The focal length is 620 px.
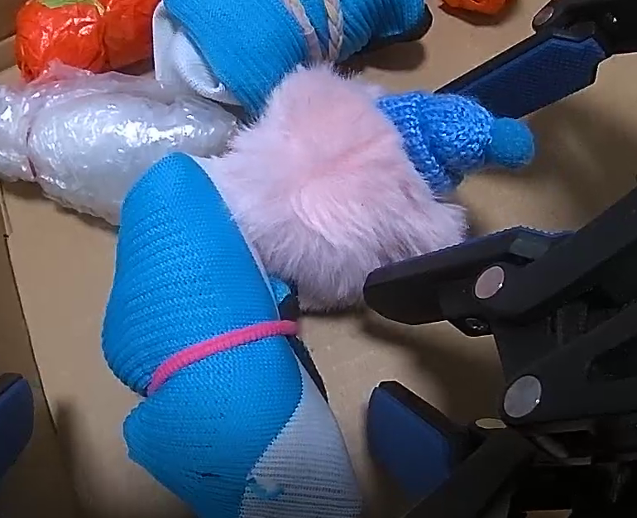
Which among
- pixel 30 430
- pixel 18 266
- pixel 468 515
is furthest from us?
pixel 18 266

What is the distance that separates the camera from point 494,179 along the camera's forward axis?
0.194 metres

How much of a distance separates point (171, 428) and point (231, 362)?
0.064 feet

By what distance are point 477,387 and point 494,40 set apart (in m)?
0.124

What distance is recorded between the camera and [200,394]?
0.126 m

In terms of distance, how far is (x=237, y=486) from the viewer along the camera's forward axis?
12.4 cm

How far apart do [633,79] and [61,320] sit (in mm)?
223

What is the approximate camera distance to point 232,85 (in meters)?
0.166

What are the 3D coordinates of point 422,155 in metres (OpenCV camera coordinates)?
(0.025, -0.024, 0.143)

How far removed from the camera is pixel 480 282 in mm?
112

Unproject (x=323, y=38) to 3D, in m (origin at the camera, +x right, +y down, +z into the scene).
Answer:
(0.003, -0.064, 0.173)

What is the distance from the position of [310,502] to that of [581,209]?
0.129 metres

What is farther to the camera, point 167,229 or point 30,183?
point 30,183

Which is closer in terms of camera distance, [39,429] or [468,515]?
[468,515]

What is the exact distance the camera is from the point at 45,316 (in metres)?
0.176

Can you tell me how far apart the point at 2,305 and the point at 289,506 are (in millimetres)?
103

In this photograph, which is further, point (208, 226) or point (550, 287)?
point (208, 226)

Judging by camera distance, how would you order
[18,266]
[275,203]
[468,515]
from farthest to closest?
1. [18,266]
2. [275,203]
3. [468,515]

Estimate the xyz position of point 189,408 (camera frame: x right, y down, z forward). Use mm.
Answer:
(-26, 32, 125)

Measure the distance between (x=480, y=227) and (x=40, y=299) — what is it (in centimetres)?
14.0

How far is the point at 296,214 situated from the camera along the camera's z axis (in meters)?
0.145

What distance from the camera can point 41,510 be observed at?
133 millimetres

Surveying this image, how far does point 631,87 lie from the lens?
209mm
